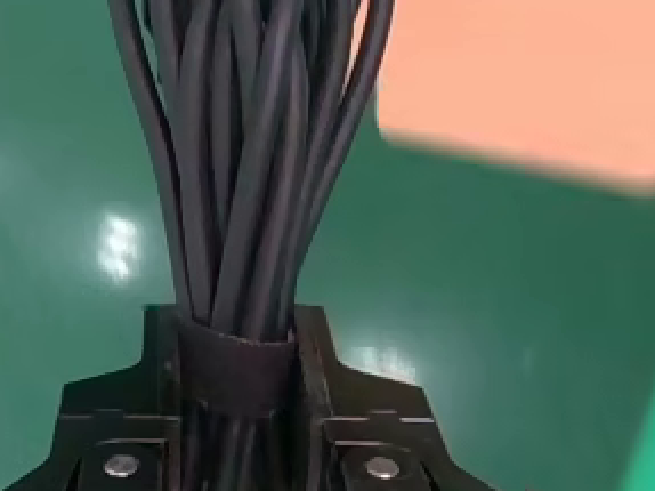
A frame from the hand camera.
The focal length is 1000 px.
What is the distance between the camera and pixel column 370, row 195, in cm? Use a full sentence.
From where the picture was taken, pixel column 370, row 195 is about 54.2 centimeters away.
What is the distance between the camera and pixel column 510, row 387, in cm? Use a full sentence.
From where the picture was taken, pixel column 510, row 387 is about 48.7 centimeters away.
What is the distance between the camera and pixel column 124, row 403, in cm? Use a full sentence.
From where the picture was taken, pixel column 124, row 403 is about 13.5 centimeters away.
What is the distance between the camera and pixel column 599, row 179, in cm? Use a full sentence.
From where the picture was taken, pixel column 599, row 179 is about 45.9 centimeters away.
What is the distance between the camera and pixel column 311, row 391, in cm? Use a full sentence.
From where the picture was taken, pixel column 311, row 391 is about 14.1 centimeters away.
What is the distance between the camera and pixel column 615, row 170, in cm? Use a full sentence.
From where the picture was taken, pixel column 615, row 170 is about 44.3 centimeters away.
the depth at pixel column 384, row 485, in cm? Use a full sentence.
Along the camera's viewing axis, pixel column 384, row 485 is 11.9 centimeters out.
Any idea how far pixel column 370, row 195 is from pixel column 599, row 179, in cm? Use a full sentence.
The segment joining pixel column 370, row 195 and pixel column 599, row 179 has a length of 12.6 centimeters.
